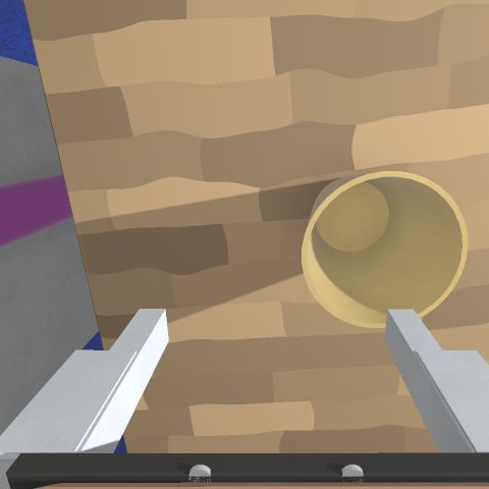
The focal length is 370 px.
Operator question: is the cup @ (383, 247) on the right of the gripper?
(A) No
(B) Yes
(B)

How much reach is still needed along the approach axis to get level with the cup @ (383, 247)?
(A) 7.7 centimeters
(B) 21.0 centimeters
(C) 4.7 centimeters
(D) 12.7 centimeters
(D)

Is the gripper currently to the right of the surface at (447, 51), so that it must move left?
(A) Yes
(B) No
(B)

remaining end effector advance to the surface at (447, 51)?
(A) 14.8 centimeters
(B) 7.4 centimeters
(A)

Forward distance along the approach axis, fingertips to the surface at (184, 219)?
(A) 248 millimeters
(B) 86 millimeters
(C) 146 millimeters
(C)

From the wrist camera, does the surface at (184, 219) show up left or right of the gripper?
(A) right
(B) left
(B)

